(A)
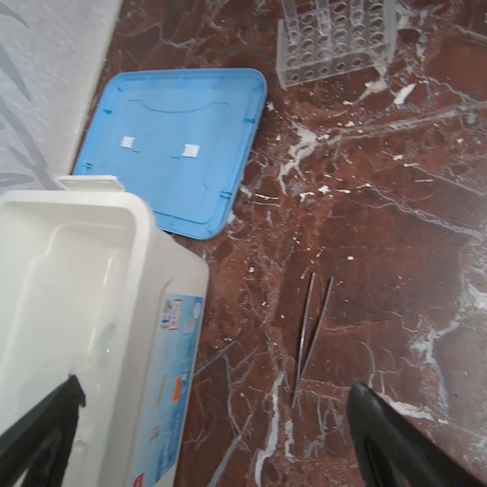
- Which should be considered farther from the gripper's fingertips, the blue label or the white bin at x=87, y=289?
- the white bin
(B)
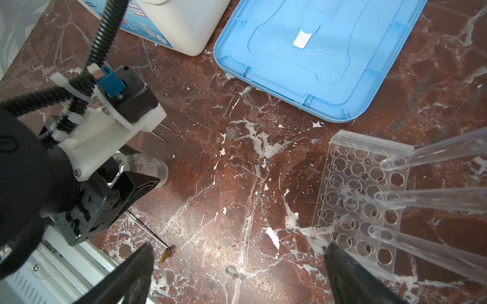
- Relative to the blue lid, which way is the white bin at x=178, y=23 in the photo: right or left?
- left
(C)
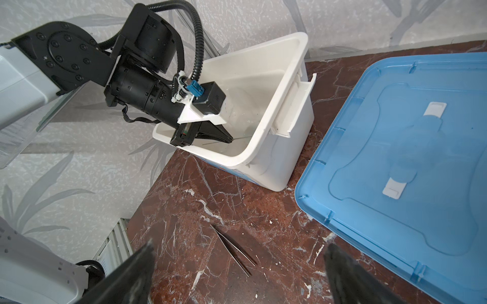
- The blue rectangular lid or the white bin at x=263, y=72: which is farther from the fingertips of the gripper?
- the white bin
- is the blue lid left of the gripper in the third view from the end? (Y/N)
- Y
